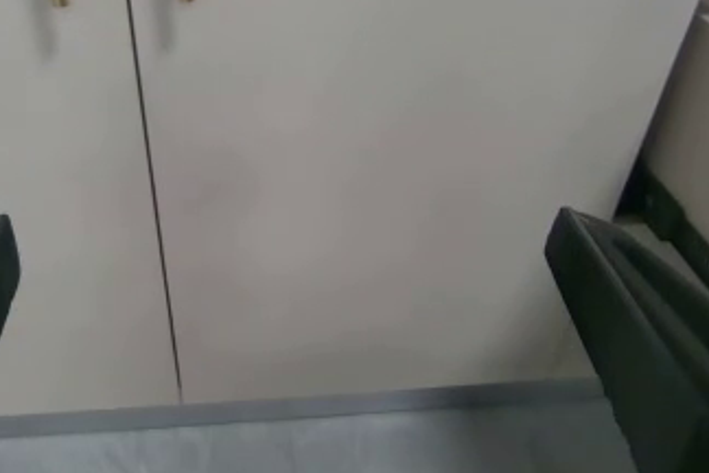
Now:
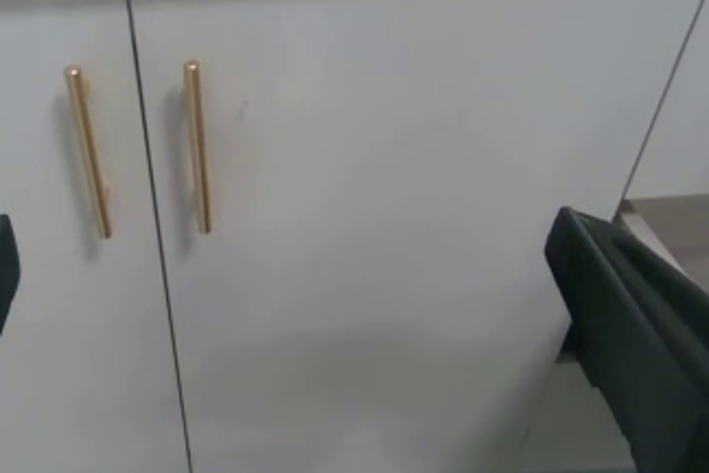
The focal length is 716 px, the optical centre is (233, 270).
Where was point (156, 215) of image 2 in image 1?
out of view
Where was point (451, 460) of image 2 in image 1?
[480, 362]
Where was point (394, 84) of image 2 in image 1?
out of view
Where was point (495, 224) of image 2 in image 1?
[547, 17]
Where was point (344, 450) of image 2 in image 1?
[356, 345]
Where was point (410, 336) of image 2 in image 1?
[438, 183]
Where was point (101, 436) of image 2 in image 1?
[70, 320]
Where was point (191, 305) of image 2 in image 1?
[173, 129]
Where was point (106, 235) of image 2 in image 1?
[61, 4]
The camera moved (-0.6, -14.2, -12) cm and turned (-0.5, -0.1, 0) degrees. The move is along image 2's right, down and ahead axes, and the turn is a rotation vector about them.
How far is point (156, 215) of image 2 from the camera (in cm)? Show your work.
In image 1: out of view, so can't triangulate
Depth ≈ 58.1 cm
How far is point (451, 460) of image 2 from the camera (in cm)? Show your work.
In image 1: (480, 362)
Lens distortion: small
Corrected for the turn = (480, 362) rotated by (0.5, 0.1, 0) degrees = (481, 356)
Parallax in y = 356 - 460 = -104 px
Pixels from centre = 356 - 270 = 86 px
Depth = (focal length · move down - pixels from centre · move ahead) / parallax = (716 · (-14.2) - 86 · (-12)) / (-104) = (-10167.2 - (-1032)) / (-104) = -9135.2 / (-104) = 87.8 cm
